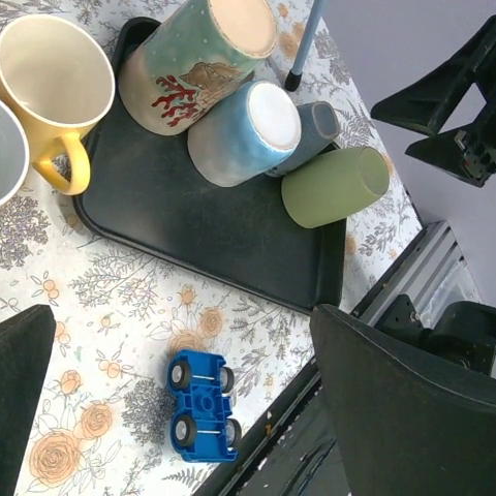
<question>To place the black tray @ [217, 229] at the green mug @ [339, 183], which direction across the image would it travel, left or right?</question>
<answer>right</answer>
<question>As seen in the frame, should the black tray @ [217, 229] be carried up or down to reach the yellow mug @ [51, 80]?</question>
<answer>up</answer>
<question>When the yellow mug @ [51, 80] is moved to the green mug @ [339, 183], is the motion up or down in the image?</question>
<answer>down</answer>
<question>To get to the yellow mug @ [51, 80] in this view, which way must the black tray @ [217, 229] slide, left or right?</question>
<answer>left</answer>
